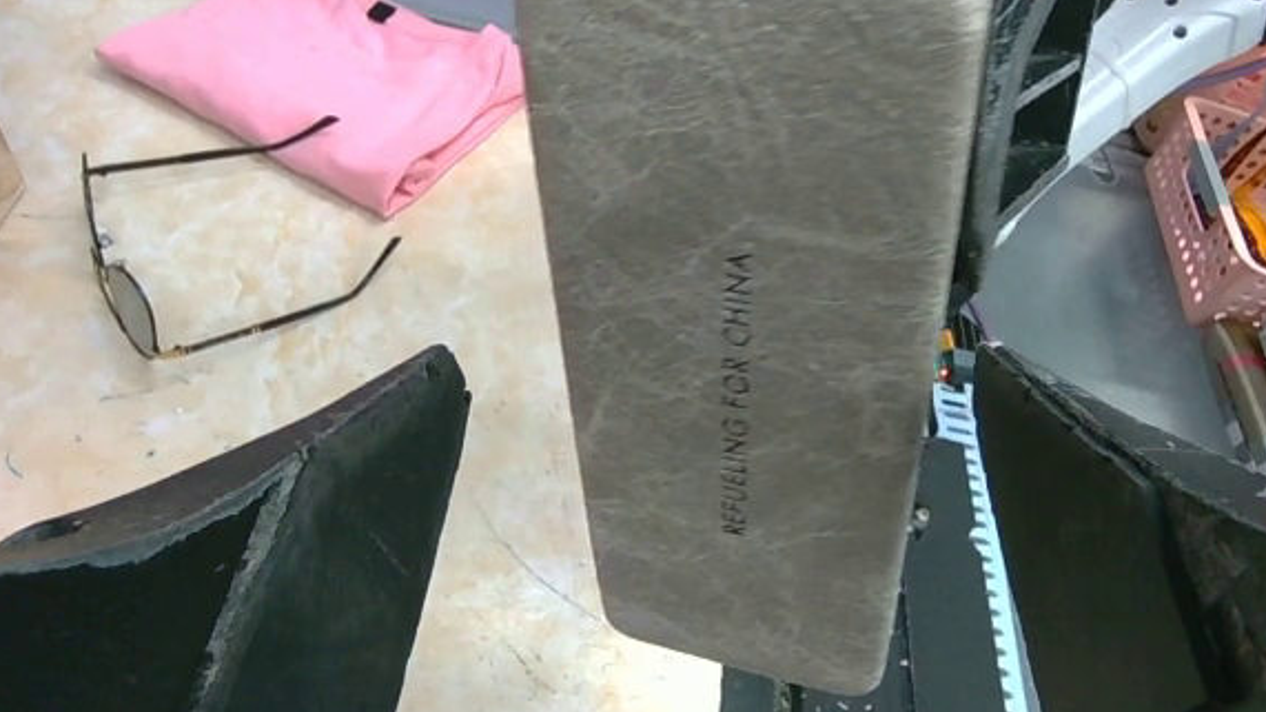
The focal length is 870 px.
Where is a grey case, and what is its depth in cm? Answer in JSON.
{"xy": [754, 69], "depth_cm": 11.5}
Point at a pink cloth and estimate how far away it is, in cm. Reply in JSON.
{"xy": [282, 52], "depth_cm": 60.2}
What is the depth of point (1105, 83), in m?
0.460
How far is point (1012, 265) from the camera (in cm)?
69.2
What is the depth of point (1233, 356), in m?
0.636
